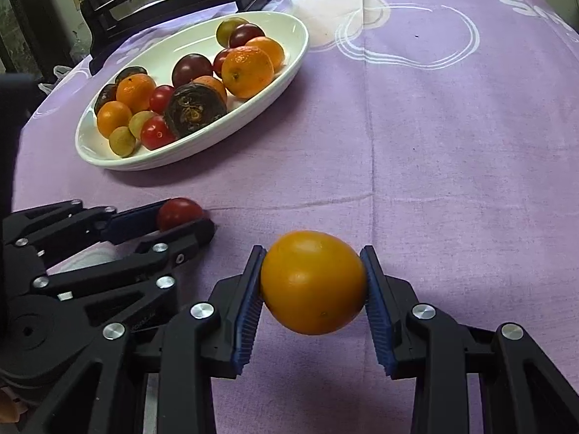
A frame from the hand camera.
<question>Leaving out the nearer of the small red tomato at 177,212 and the orange at 313,278 to the camera, is the orange at 313,278 the one left?</question>
<answer>no</answer>
<question>In a re-render with exponential distance fog, which would show stronger contrast, the orange at 313,278 or the small red tomato at 177,212?</question>
<answer>the orange</answer>
<question>To put a marker next to the small red tomato at 177,212 on the side farthest from the orange at 313,278, should it go on the right or left of the small red tomato at 177,212 in the photo?</question>
<answer>left</answer>
<question>A person stands opposite the camera, facing it. Is 'reach right from the orange at 313,278' the right advice for getting the red cherry tomato at 160,96?</question>
<answer>yes</answer>
<question>If this photo were flipped horizontally, which side would the small red tomato at 177,212 be on, right or left?</question>
<answer>right</answer>
